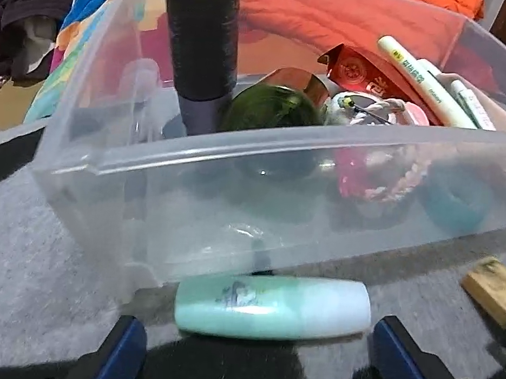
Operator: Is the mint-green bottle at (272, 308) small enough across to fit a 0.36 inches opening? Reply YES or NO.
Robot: NO.
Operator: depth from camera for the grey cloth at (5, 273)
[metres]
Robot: Around 0.117 metres.
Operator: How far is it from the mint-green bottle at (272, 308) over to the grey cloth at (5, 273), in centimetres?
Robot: 11.9 centimetres or so.
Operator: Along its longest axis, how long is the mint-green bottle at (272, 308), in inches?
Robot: Estimated 2.8 inches.
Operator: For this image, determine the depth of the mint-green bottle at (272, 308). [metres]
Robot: It's about 0.111 metres away.
